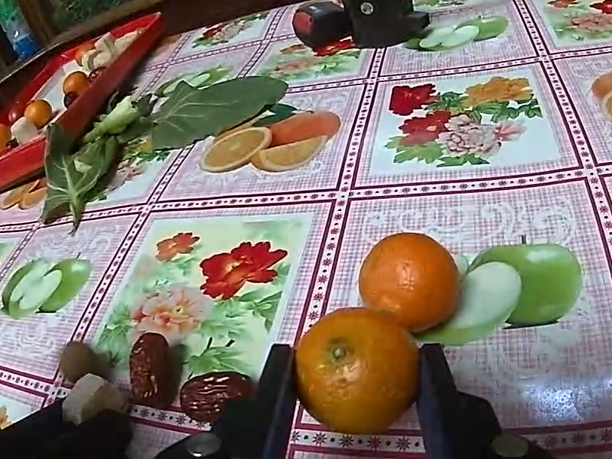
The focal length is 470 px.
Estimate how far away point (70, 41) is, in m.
1.127
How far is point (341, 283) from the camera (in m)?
0.191
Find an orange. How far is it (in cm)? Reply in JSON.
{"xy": [356, 362], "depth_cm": 10.6}
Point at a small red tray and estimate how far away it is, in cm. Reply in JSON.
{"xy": [16, 165], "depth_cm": 33.3}
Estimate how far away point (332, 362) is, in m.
0.107
